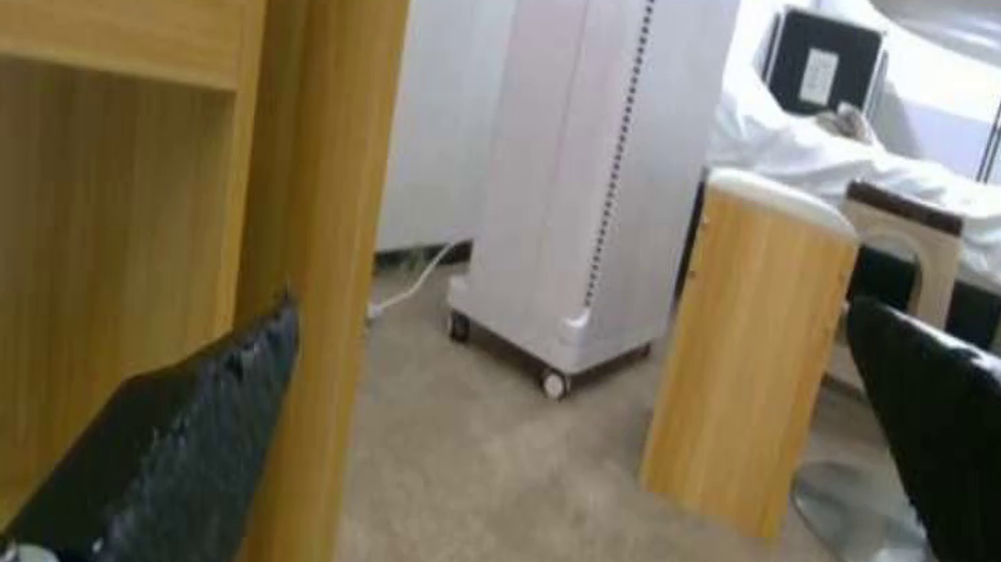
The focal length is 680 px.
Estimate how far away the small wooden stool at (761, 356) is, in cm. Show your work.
Actual span: about 20.4 cm
Edges: (675, 334), (823, 372)
Apparent span = sqrt((823 - 675)^2 + (372 - 334)^2) = 153 px
Depth = focal length * actual span / apparent span = 680 * 20.4 / 153 = 90.7 cm
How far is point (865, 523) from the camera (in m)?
1.12
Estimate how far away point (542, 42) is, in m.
1.09
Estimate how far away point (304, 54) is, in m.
0.43
